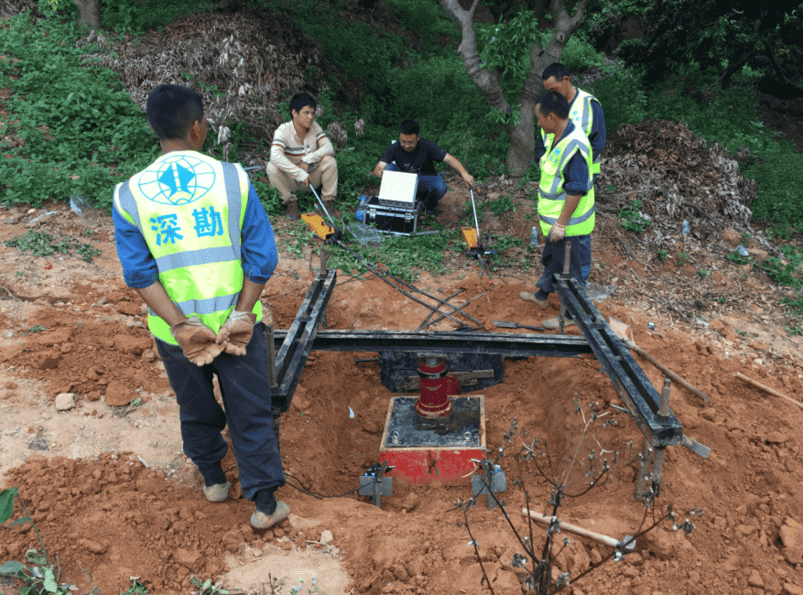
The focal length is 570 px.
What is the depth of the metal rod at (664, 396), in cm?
278.3
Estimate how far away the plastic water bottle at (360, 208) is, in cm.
686.7
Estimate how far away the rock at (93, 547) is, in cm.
264.7
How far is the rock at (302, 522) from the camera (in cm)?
299.6
